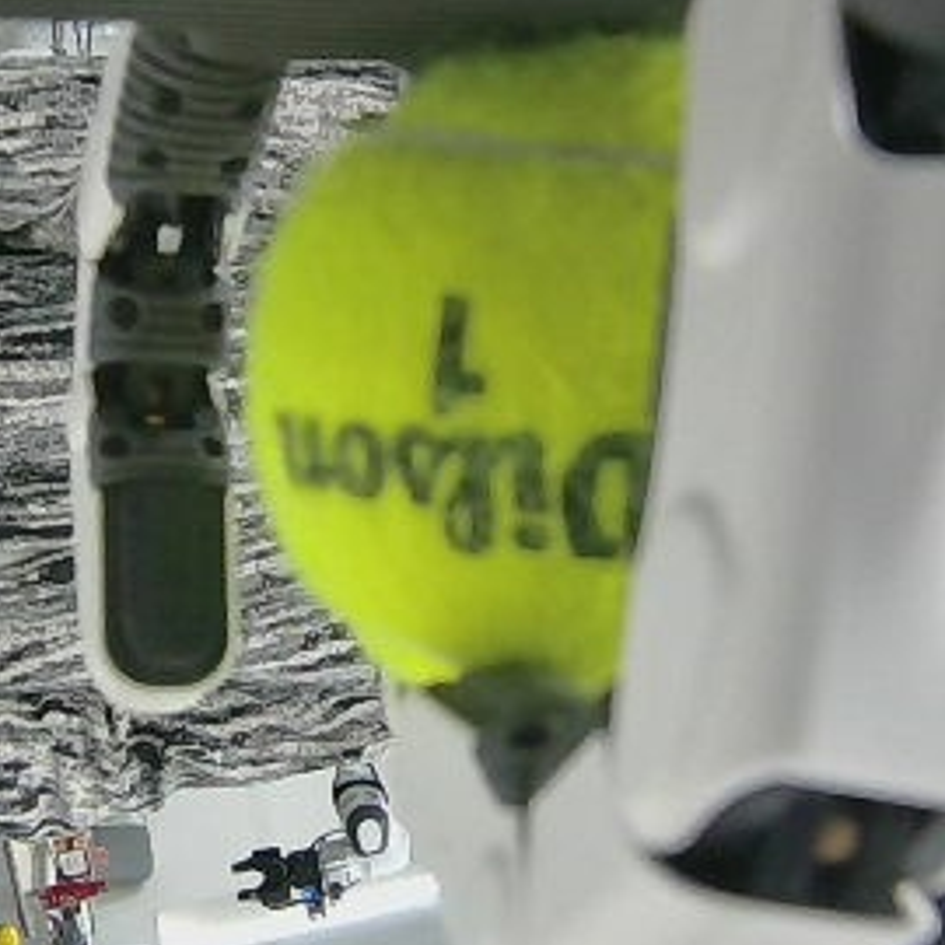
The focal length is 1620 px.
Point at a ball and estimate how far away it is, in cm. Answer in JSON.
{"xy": [460, 292], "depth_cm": 10.3}
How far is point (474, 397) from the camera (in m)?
0.103
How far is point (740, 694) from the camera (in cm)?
7.3
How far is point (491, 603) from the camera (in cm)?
10.6
